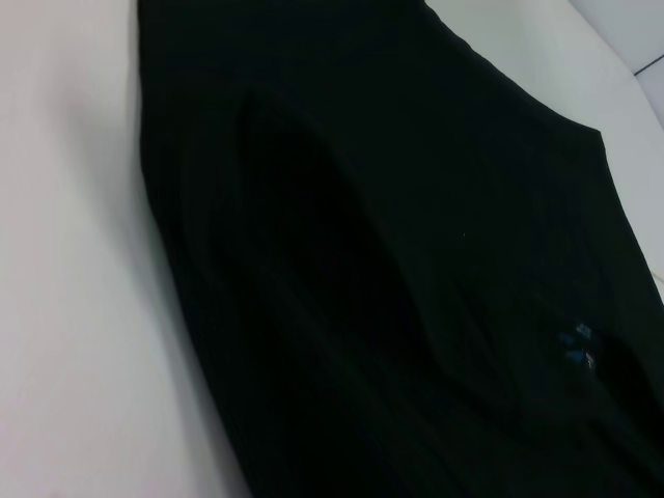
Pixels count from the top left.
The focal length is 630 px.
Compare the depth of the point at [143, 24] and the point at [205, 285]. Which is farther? The point at [143, 24].
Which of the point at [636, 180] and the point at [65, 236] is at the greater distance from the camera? The point at [636, 180], by depth.
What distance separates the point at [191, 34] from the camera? Estimated at 26.8 cm.
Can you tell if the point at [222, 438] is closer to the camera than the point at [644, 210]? Yes.
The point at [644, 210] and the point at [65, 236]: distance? Looks like 66.7 cm.
